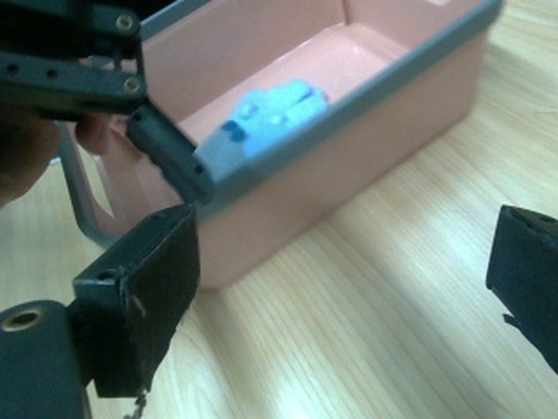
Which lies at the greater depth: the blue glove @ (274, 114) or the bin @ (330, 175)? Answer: the blue glove
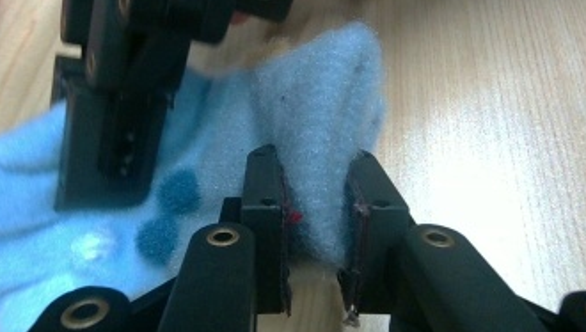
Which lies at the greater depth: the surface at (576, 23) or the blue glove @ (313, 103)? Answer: the surface at (576, 23)
